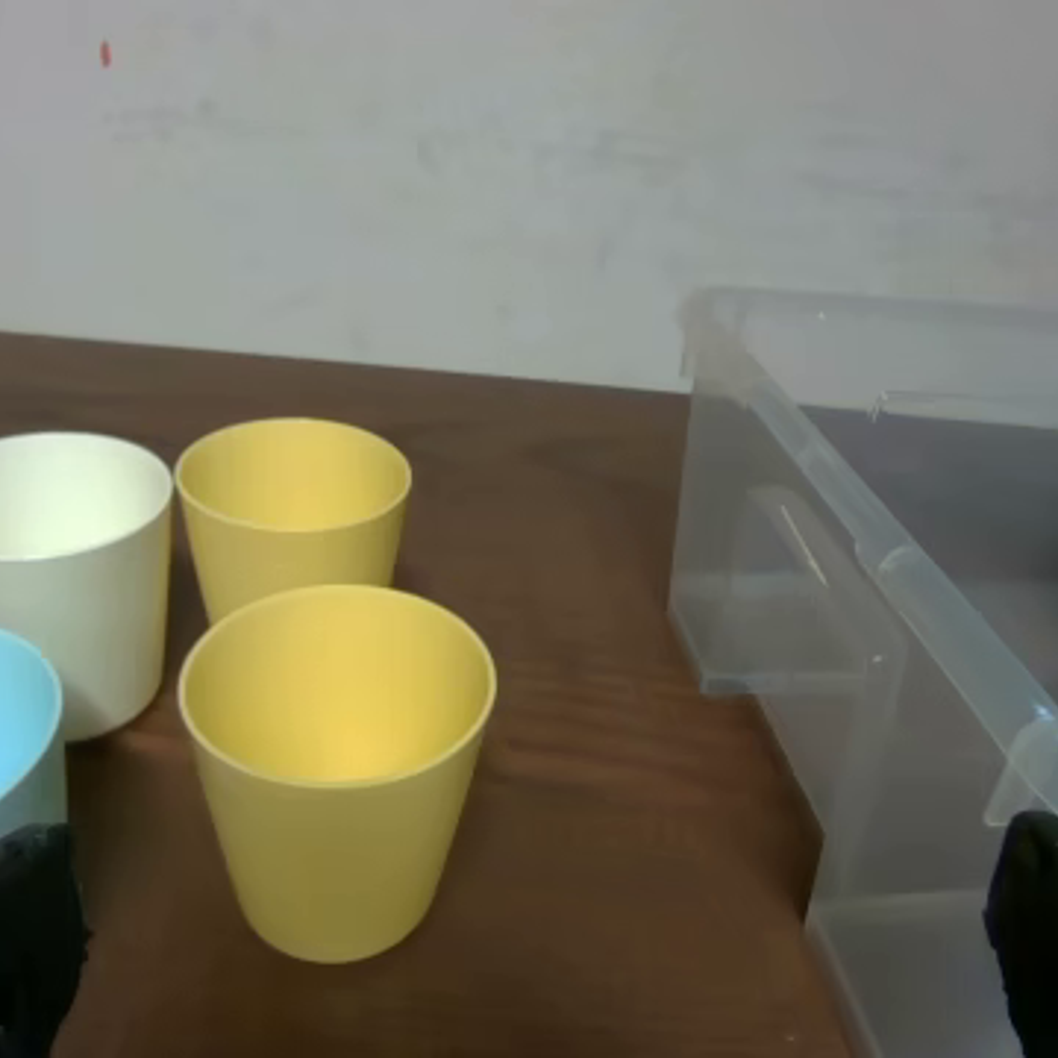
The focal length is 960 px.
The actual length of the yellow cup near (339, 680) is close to 98 millimeters.
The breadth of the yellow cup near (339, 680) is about 68 millimeters.
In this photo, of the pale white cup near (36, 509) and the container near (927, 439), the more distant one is the container.
